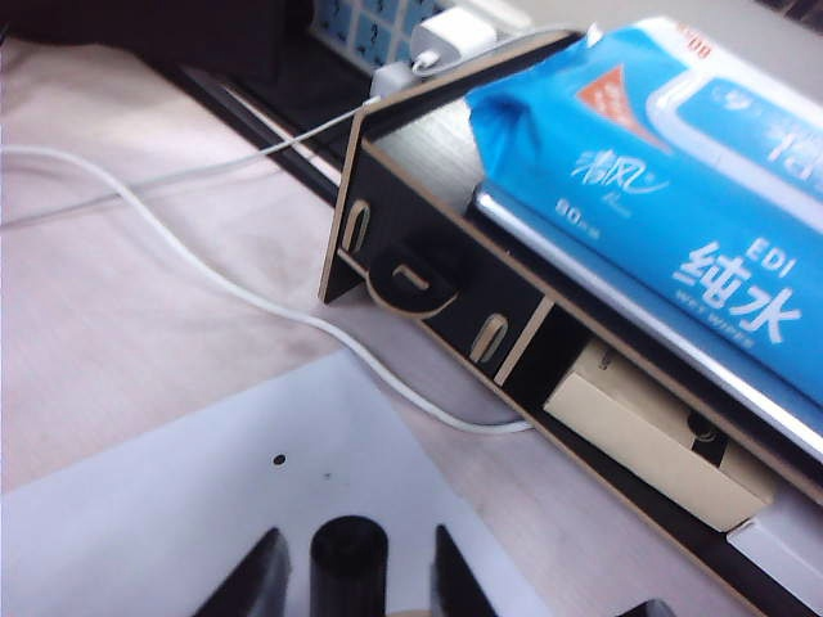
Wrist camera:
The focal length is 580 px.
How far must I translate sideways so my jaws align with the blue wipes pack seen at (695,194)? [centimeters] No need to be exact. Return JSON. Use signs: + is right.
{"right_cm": 9}
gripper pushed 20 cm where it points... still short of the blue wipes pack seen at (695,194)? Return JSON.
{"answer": false}
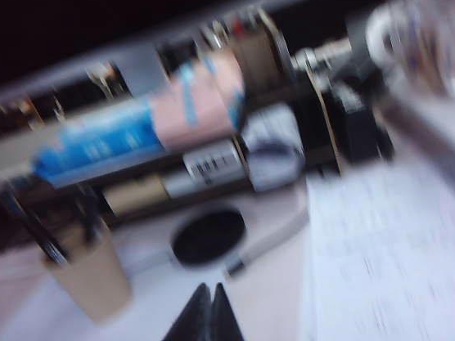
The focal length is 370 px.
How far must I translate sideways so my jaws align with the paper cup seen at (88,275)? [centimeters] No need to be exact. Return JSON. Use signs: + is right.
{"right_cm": -16}
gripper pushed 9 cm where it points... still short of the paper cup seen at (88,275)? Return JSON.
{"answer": true}
